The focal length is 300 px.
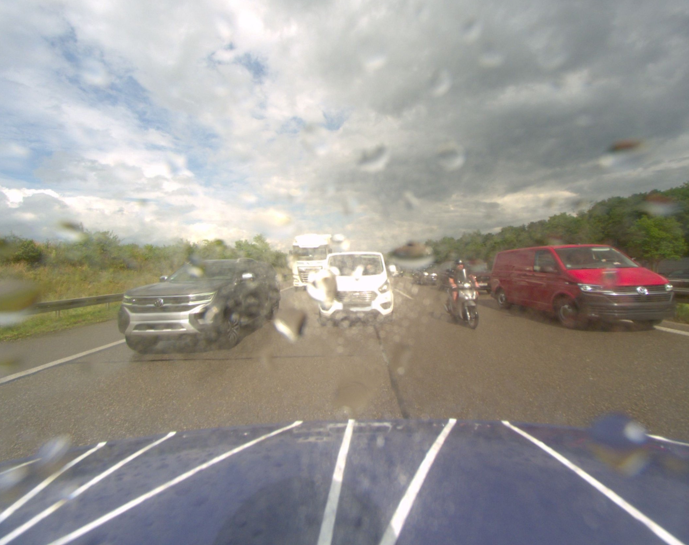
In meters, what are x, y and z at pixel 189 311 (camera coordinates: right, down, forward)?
(-2.62, 0.67, 5.18)

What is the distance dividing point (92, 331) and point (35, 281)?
1057 centimetres

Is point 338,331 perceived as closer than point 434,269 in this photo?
Yes

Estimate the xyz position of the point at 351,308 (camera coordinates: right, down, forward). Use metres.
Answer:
(0.21, 0.93, 7.78)

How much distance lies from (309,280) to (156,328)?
1534cm

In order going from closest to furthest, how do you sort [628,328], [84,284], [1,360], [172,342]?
[172,342] < [628,328] < [1,360] < [84,284]

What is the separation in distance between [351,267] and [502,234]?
79245mm

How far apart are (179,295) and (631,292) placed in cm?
855

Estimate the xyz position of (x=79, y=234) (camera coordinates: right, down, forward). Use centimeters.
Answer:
(-1795, -256, 2082)

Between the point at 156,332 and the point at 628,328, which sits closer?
the point at 156,332

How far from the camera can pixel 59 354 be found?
21.2 ft

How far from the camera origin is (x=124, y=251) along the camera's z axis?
23.5 meters

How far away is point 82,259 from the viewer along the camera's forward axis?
65.1 feet

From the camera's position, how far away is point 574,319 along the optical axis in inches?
247

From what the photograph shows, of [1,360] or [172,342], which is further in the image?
[1,360]

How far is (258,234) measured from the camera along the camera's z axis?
6450 centimetres

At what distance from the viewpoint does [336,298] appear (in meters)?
7.28

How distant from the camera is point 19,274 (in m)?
14.9

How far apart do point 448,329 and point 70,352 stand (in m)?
8.51

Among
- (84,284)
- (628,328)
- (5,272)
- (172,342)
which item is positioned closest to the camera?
(172,342)

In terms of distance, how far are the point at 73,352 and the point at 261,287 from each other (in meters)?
4.06

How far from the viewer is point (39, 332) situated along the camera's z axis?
846cm

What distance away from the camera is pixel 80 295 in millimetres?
16744
